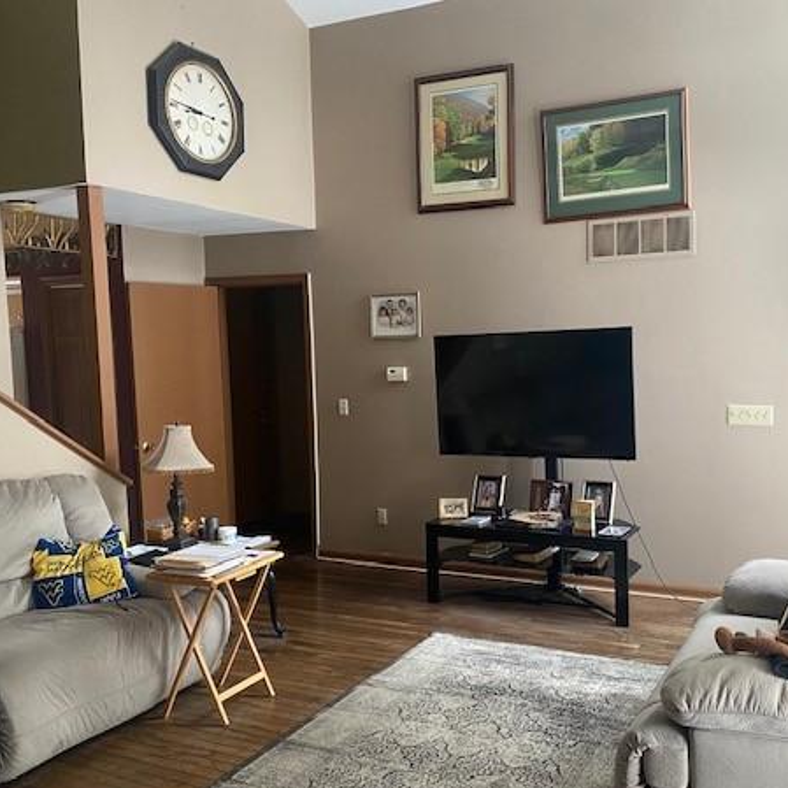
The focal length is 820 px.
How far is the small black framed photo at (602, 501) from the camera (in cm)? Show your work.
Edge pixels: (599, 480), (599, 521)
Actual size ~ 24.0 cm
Size in pixels = 521 - 480 = 41 px
Depth = focal length * actual size / size in pixels = 820 * 24.0 / 41 = 480.0 cm
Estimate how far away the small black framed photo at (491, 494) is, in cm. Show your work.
Edge pixels: (489, 475), (489, 514)
Actual size ~ 24.8 cm
Size in pixels = 514 - 475 = 39 px
Depth = focal length * actual size / size in pixels = 820 * 24.8 / 39 = 521.4 cm
